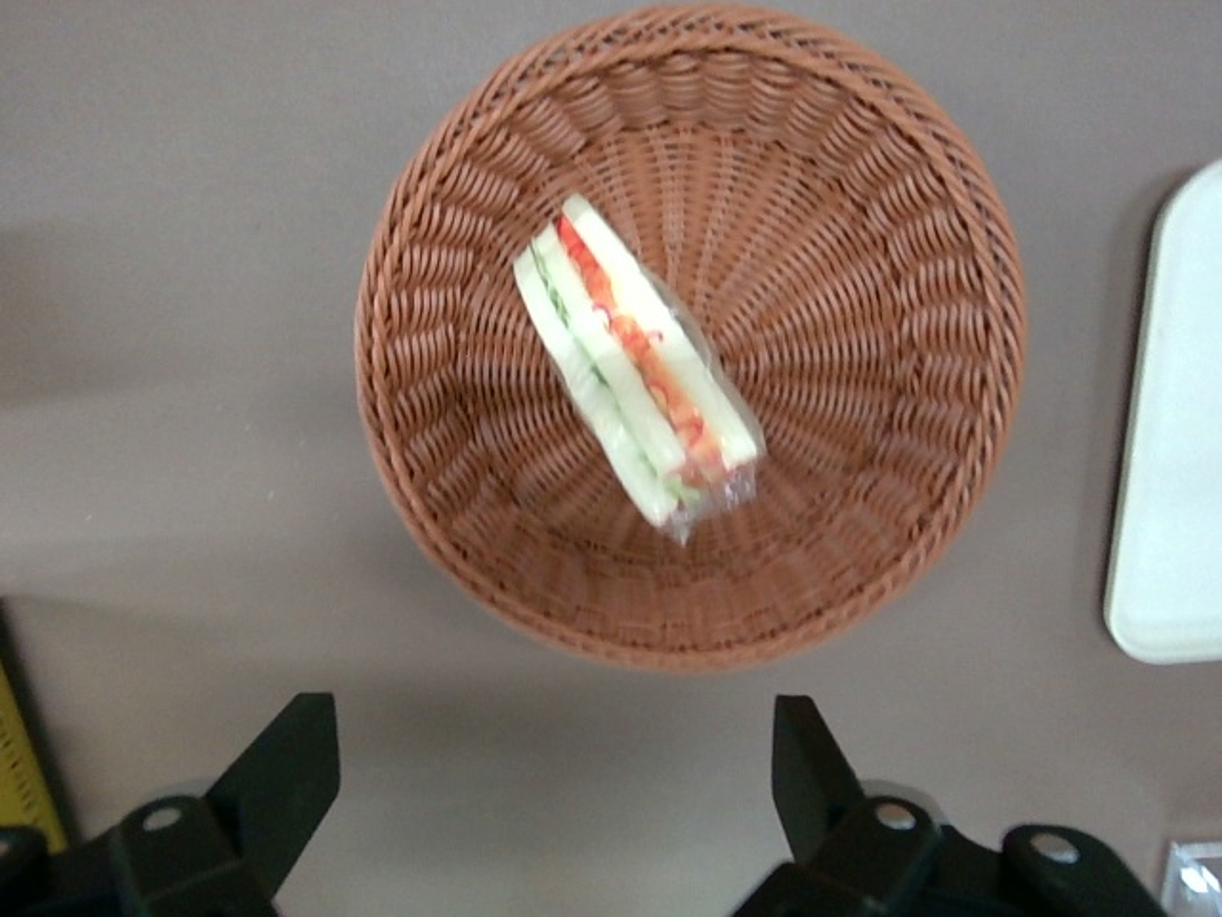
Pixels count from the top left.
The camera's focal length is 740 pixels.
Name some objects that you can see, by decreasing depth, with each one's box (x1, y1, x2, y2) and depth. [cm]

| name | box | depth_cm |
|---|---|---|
| white plastic tray | [1106, 160, 1222, 663] | 41.5 |
| brown wicker basket | [355, 6, 1023, 671] | 34.7 |
| wrapped sandwich | [514, 197, 764, 543] | 26.1 |

